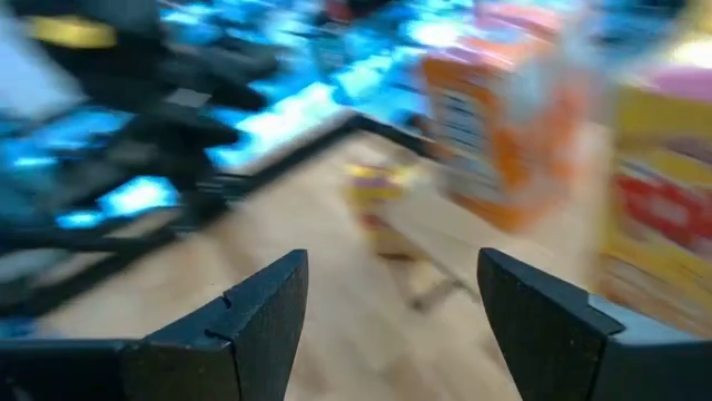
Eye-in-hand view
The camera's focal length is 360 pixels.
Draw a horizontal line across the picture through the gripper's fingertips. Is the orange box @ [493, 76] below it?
no
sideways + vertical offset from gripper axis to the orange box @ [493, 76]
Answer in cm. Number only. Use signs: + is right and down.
[+5.6, -5.1]
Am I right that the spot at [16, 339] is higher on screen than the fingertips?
no
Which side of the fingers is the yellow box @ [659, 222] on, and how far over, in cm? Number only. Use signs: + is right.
+10.4
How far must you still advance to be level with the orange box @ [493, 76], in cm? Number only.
9.8
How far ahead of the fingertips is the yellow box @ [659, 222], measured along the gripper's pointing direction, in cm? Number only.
3.1
